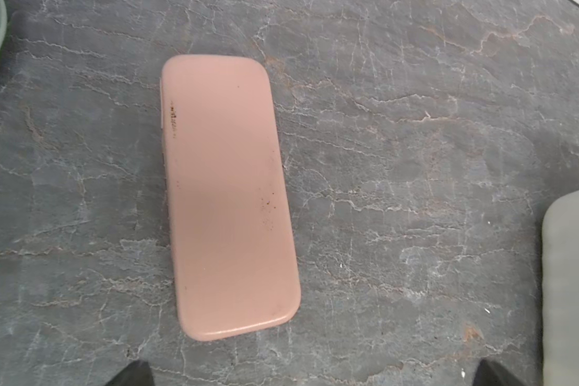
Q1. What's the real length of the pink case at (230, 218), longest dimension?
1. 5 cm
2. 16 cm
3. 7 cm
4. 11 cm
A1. 2

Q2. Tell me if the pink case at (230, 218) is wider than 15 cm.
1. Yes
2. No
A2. 2

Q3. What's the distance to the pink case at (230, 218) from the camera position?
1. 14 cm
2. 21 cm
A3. 2

